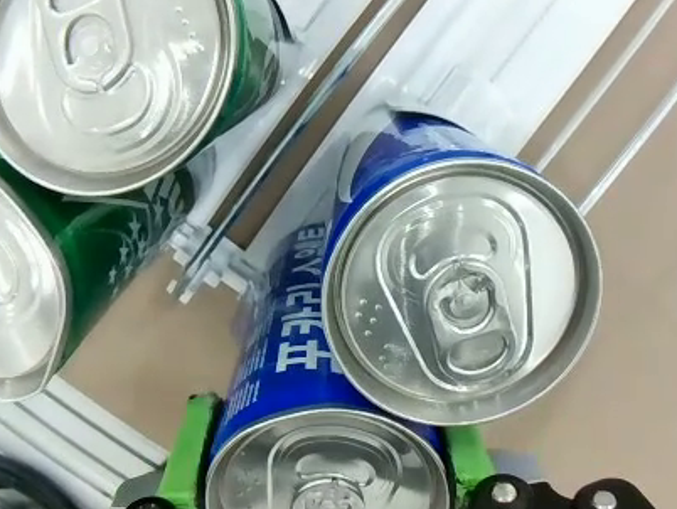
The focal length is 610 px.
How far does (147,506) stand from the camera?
3.91 inches

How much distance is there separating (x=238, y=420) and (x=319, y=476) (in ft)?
0.060

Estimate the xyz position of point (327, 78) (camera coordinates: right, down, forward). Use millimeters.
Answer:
(-4, -65, 222)

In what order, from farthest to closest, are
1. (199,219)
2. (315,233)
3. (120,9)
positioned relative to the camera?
(199,219), (315,233), (120,9)

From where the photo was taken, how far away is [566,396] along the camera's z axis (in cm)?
27.3

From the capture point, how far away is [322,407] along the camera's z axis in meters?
0.106

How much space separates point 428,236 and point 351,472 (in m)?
0.048

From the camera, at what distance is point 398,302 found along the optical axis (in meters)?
0.103

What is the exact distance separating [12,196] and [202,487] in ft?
0.210

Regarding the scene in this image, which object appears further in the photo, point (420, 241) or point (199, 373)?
point (199, 373)

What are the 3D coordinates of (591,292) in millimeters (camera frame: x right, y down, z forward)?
(46, 7, 106)

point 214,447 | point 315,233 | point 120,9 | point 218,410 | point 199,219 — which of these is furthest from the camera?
point 199,219

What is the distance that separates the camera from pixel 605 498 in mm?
92

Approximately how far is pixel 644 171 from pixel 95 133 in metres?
0.222

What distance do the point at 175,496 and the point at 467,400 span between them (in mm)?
57

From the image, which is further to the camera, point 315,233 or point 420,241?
point 315,233

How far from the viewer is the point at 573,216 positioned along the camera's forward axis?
10.2 cm

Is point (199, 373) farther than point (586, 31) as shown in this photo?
Yes

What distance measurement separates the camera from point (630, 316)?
26.0cm

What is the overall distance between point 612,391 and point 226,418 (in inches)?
8.75

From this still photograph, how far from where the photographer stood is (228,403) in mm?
123

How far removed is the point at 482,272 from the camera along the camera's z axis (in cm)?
10.3

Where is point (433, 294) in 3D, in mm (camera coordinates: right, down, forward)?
(16, 7, 103)
